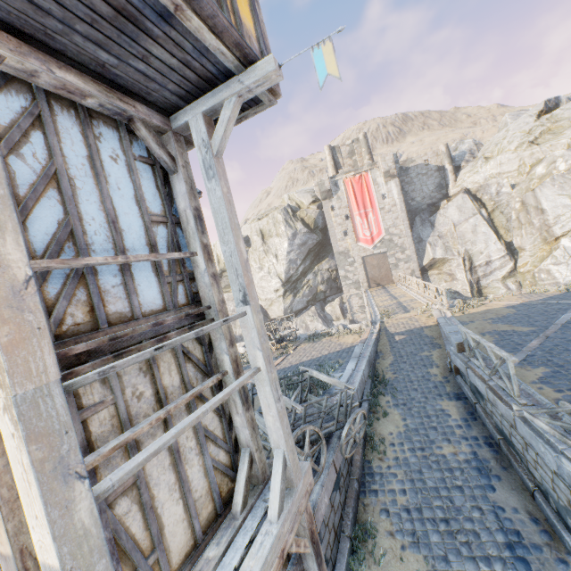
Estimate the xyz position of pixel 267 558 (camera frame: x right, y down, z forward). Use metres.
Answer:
(-0.21, 3.19, 3.34)

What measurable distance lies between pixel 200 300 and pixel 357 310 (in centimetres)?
3251

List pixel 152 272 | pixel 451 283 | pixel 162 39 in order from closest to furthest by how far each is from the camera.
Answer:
pixel 162 39, pixel 152 272, pixel 451 283

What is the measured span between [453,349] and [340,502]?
6532 mm

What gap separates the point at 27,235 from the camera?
273 cm

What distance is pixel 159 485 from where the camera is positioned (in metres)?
3.38

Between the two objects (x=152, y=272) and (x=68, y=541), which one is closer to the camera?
(x=68, y=541)

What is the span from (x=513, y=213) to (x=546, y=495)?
102 ft

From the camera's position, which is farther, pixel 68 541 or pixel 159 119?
pixel 159 119

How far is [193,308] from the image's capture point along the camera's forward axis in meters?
4.41

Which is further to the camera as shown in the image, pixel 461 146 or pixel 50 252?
pixel 461 146

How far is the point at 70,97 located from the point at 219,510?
18.4 feet

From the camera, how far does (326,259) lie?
37094 mm

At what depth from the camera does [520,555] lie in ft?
17.9

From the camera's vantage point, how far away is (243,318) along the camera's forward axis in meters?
4.24

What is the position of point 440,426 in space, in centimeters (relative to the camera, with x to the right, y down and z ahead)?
(477, 435, 879)

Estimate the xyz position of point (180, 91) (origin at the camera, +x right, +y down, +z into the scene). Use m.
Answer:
(-1.42, -2.63, 3.86)

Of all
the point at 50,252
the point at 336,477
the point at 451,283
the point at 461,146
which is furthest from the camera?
the point at 461,146

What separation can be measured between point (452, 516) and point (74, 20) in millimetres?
10235

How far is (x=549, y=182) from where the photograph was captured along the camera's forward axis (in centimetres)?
2497

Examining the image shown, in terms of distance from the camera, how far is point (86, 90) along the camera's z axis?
10.4 ft

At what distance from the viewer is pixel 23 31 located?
2625 millimetres

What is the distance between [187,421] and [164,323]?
126cm
